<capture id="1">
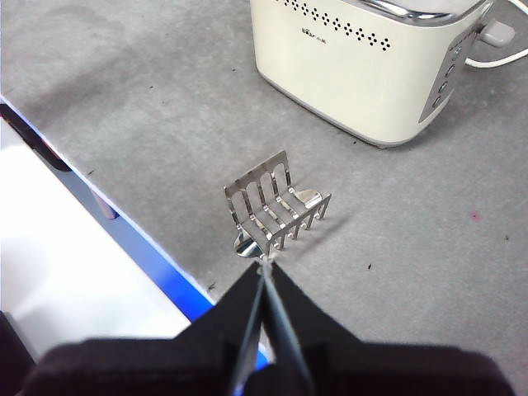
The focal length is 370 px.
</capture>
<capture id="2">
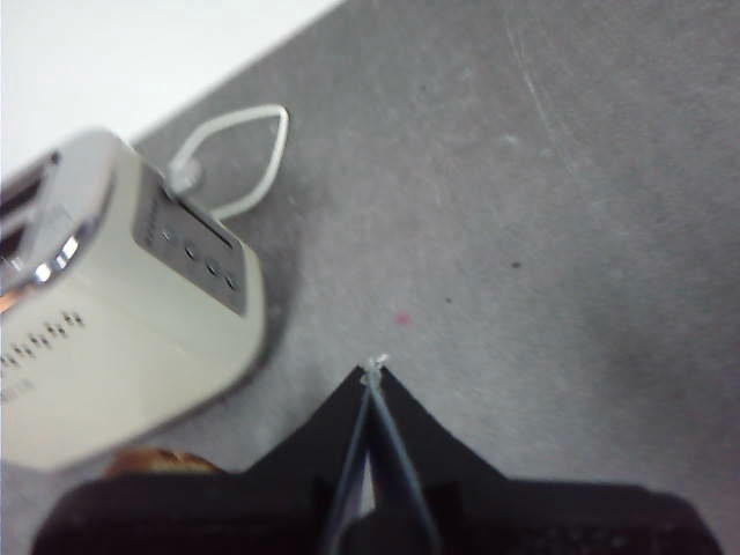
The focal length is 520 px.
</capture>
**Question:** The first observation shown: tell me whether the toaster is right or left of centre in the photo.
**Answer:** Right

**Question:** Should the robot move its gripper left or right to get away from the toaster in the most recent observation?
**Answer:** Right

